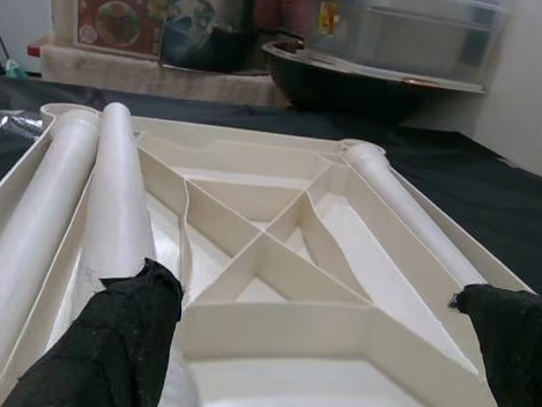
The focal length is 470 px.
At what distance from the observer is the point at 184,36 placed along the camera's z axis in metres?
1.07

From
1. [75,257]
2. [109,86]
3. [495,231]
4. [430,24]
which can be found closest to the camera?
[75,257]

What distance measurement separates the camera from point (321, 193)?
460 mm

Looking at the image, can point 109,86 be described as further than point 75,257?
Yes

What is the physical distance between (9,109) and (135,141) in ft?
1.04

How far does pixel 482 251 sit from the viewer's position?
1.086ft

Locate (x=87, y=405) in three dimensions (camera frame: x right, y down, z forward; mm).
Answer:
(-24, 27, 62)

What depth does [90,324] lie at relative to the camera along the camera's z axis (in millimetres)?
73

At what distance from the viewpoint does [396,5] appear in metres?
0.76

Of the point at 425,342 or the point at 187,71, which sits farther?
the point at 187,71

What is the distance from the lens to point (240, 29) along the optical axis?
44.85 inches

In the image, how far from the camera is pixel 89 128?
421 mm

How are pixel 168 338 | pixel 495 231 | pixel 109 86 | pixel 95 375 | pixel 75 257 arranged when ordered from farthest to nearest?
pixel 109 86
pixel 495 231
pixel 75 257
pixel 168 338
pixel 95 375

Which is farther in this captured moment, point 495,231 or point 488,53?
point 488,53

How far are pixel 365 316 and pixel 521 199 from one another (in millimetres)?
459

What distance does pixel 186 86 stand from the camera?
1.10 meters

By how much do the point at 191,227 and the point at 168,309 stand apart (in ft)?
0.85

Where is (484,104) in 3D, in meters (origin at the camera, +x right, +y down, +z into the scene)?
(0.399, -0.184, 0.865)

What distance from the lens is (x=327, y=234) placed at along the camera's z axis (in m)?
0.36

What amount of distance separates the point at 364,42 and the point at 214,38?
1.423 ft

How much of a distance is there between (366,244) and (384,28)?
524 millimetres

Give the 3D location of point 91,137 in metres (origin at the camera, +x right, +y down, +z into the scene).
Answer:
(-0.150, -0.055, 0.406)

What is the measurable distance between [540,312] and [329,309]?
16.2cm
